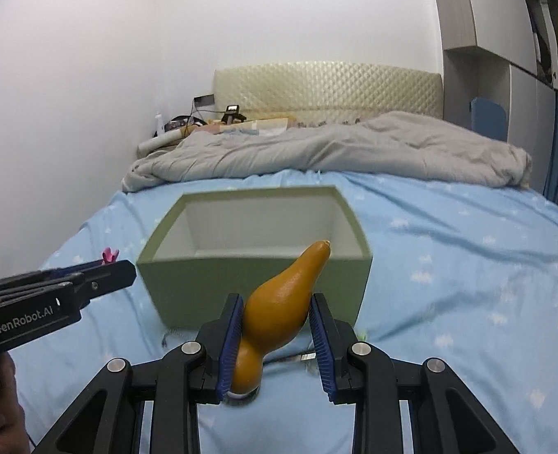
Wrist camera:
The actual distance between the orange gourd-shaped ornament at 276,302 and the spot at 370,378 is close to 0.053 m.
The camera depth at the spot at 227,100 is 1.649 m.
Between the spot at 227,100 and the spot at 301,322, the distance is 1.858 m.
Seen from the camera, the orange gourd-shaped ornament at 276,302 lies at a depth of 0.101 m.
